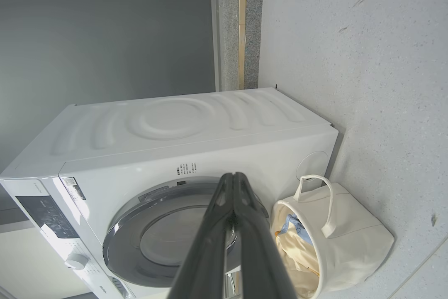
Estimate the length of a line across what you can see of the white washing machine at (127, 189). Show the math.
Real size ≈ 85.3 cm
Endpoints: (52, 246), (265, 88)
Size in the image = sqrt((265 - 52)^2 + (246 - 88)^2) = 265 px
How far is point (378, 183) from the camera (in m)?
0.48
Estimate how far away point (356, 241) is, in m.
0.45
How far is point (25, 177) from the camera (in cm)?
39.8
